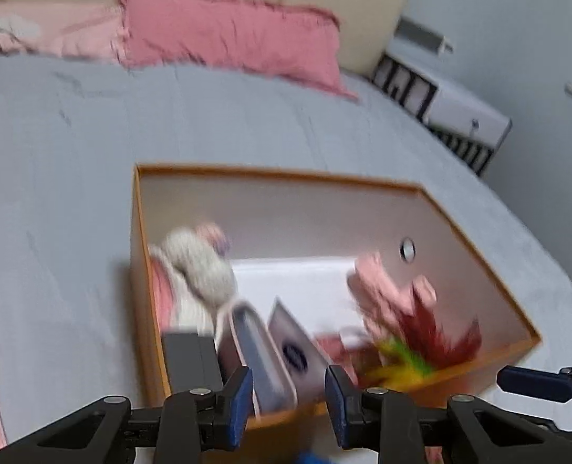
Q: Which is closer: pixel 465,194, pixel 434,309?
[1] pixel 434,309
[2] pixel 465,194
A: 1
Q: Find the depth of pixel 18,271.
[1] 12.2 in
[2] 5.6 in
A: 1
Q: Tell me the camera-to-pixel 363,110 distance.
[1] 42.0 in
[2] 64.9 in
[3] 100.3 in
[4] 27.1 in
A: 1
